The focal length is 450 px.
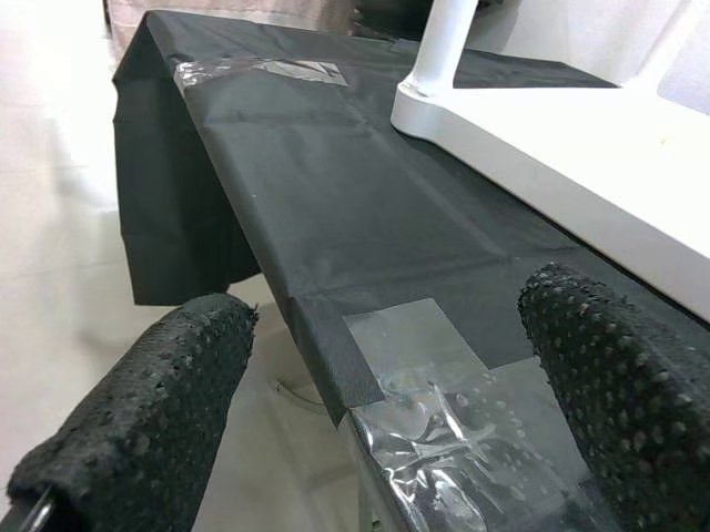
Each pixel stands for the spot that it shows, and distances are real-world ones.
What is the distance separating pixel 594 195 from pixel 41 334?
98.7cm

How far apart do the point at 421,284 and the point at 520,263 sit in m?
0.08

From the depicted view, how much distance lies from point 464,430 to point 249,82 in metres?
0.36

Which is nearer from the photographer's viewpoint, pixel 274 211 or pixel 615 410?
pixel 615 410

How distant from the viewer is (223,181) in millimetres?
310

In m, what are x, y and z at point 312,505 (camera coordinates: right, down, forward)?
(-0.080, 0.418, 0.789)

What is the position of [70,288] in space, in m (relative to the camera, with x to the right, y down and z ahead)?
(-0.628, 0.048, 0.985)

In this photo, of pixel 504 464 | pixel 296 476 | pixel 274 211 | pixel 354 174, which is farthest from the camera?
pixel 296 476

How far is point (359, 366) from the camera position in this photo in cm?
19.1

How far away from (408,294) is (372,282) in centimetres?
1.9

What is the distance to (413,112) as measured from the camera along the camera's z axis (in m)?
0.39

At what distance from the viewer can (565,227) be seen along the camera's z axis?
344 mm

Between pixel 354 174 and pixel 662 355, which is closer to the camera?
pixel 662 355

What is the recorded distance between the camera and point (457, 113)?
37.7 cm

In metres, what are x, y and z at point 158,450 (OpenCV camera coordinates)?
(-0.028, 0.026, 0.063)

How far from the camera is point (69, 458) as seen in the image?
5.5cm

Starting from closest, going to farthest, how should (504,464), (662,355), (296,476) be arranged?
(662,355), (504,464), (296,476)

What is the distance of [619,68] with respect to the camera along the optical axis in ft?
2.82

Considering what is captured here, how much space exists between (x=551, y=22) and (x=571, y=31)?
0.05 meters

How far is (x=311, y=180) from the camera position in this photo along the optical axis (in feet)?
0.98

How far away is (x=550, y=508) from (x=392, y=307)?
0.10 meters

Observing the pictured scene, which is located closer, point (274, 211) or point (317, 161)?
point (274, 211)

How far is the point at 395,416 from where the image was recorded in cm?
17.5
